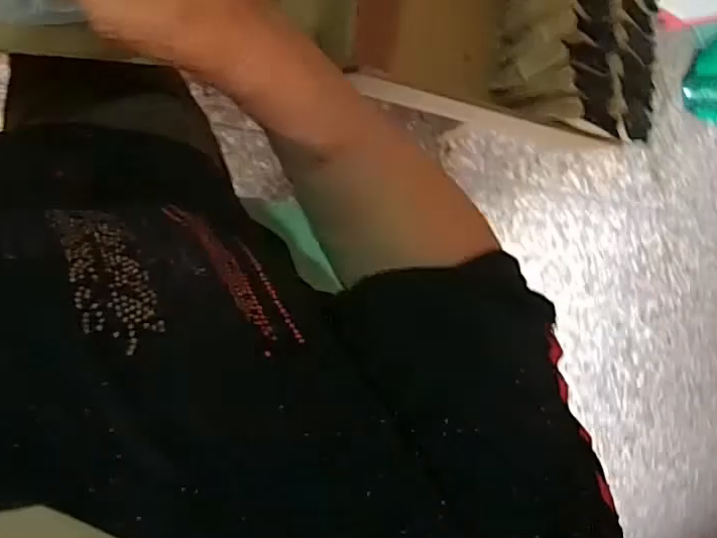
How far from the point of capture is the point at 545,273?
1.302m

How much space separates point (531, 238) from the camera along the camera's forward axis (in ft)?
4.140

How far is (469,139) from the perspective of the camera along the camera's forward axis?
3.780ft

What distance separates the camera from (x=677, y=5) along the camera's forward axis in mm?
1395

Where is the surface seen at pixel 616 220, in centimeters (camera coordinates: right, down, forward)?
(62.0, -8.4, 138.9)

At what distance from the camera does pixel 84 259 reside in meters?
0.197

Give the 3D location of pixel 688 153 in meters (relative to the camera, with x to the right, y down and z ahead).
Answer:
(0.924, -0.252, 1.513)

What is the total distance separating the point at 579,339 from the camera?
139.1 cm

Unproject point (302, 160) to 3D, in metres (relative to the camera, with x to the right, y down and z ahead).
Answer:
(-0.027, -0.052, 0.295)

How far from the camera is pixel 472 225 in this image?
0.328m

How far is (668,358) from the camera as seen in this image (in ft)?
5.248

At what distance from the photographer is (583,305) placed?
53.85 inches
